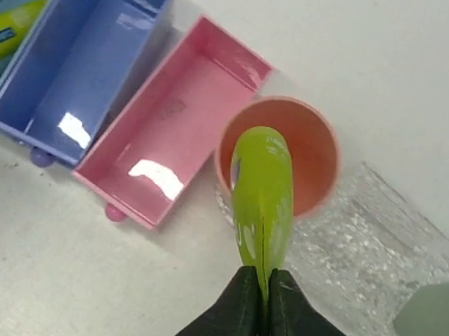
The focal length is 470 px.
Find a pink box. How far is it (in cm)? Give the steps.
Position in the image: (157, 145)
Endpoints: (106, 212), (235, 40)
Apparent span = √((235 − 106)² + (212 − 40)²) = 215 px
Real span ≈ 17.7 cm
Distance = focal length × real span ÷ apparent span = 470 × 17.7 ÷ 215 = 38.7 cm
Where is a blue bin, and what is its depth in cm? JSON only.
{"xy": [99, 38], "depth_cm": 42.7}
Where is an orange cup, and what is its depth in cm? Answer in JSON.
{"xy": [307, 132], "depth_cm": 34.8}
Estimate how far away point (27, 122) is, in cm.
40.5
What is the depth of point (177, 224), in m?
0.431
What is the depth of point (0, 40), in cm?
35.9
